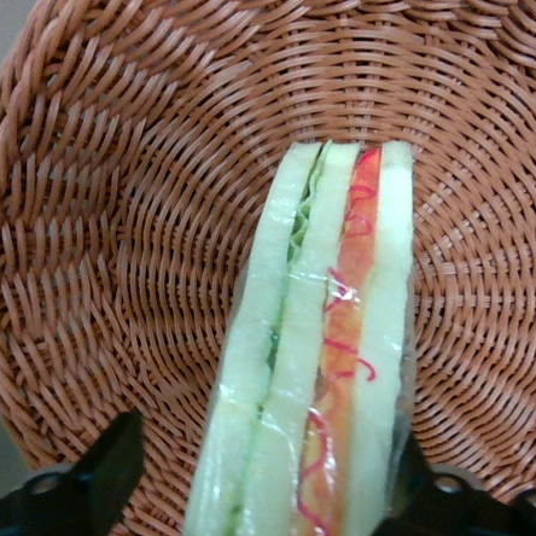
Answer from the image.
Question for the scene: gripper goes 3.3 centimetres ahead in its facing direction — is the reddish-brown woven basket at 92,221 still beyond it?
yes
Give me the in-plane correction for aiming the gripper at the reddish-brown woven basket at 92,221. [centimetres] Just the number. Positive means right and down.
-7.8, -6.8
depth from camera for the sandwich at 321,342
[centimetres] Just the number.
13.2
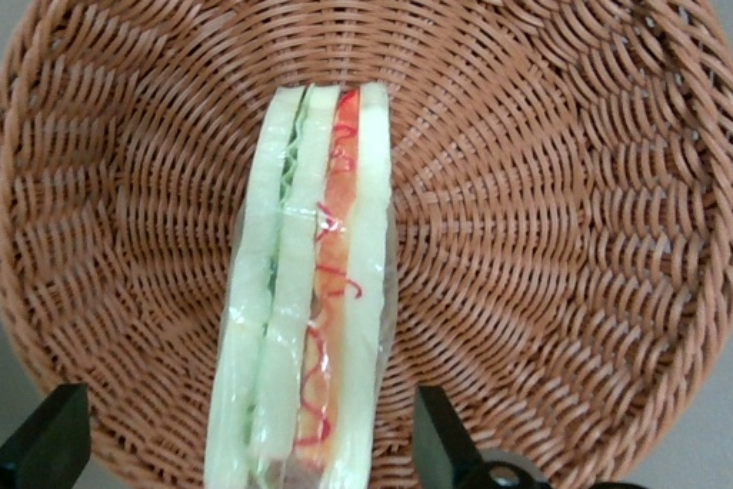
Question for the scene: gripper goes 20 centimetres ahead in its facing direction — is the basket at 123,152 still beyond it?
no
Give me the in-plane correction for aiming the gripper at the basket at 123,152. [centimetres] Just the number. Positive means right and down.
-6.8, -6.5
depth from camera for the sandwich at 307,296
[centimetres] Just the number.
17.7
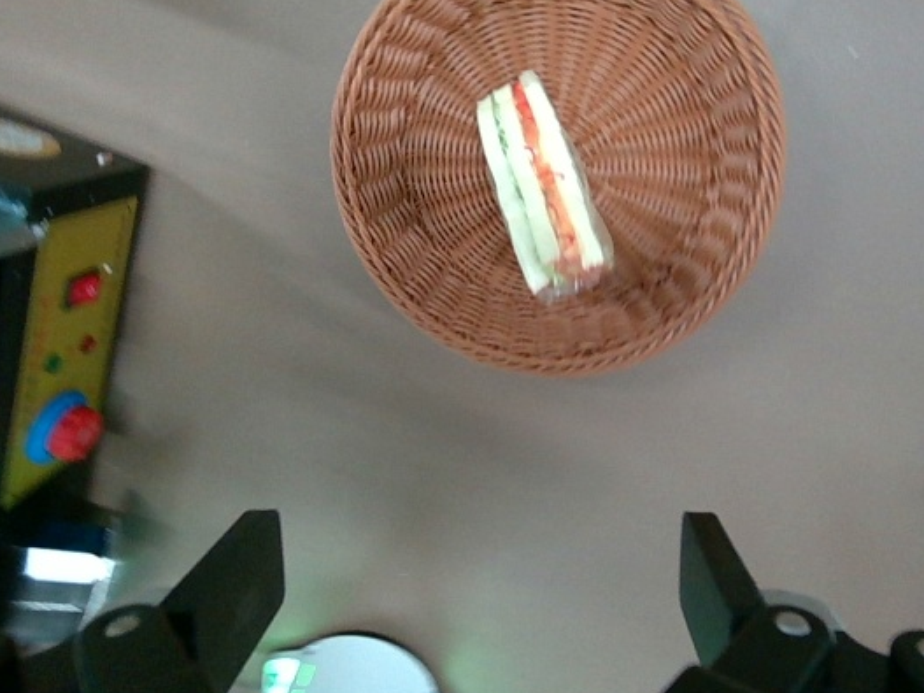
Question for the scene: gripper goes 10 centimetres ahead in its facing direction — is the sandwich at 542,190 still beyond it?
yes
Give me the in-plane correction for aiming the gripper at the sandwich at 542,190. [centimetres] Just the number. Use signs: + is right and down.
1.6, -7.8
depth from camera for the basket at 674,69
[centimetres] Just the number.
45.6
